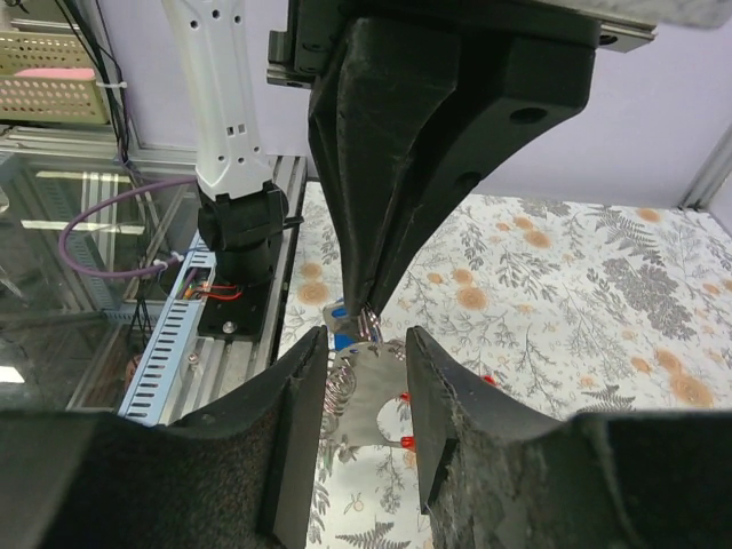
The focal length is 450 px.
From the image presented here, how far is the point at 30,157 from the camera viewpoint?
72.2 centimetres

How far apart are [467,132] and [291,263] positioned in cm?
52.0

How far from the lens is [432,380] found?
9.7cm

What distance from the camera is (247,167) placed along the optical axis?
432mm

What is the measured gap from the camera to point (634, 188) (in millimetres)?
825

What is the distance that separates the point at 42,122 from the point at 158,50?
309 millimetres

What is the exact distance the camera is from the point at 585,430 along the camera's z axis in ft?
0.11

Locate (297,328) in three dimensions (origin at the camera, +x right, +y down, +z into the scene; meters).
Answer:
(-0.083, 0.057, 0.517)

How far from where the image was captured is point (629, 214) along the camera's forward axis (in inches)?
29.65

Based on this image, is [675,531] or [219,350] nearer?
[675,531]

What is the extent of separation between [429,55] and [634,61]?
2.481ft

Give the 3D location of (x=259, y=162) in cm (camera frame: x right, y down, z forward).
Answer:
(-10.9, -11.4, 43.8)

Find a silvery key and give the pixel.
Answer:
(368, 418)

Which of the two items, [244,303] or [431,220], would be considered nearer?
[431,220]

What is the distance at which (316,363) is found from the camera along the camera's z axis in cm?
11.5

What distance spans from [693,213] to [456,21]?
2.907 ft

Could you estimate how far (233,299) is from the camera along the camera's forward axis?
0.53 meters

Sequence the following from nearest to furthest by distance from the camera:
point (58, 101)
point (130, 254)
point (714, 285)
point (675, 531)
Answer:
1. point (675, 531)
2. point (130, 254)
3. point (714, 285)
4. point (58, 101)
